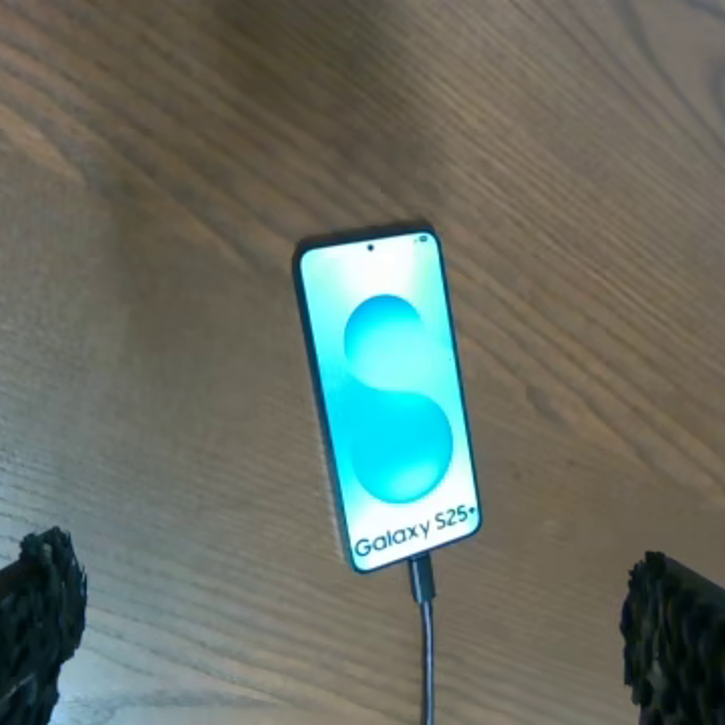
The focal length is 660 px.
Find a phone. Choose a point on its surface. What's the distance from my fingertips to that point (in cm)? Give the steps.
Where the fingertips would meet: pixel (347, 594), depth ≈ 9.5 cm
Phone: pixel (369, 272), depth ≈ 30.5 cm
Forward = object depth − fingertip depth = 30.5 − 9.5 = 21.0 cm
Right of the fingertips ≈ 0.8 cm
Down from the fingertips ≈ -7.6 cm
Straight-line distance = √(forward² + right² + down²) = √(21.0² + 0.8² + (-7.6)²) = 22.3 cm
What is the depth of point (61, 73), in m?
0.26
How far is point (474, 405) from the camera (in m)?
0.34
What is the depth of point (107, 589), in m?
0.27
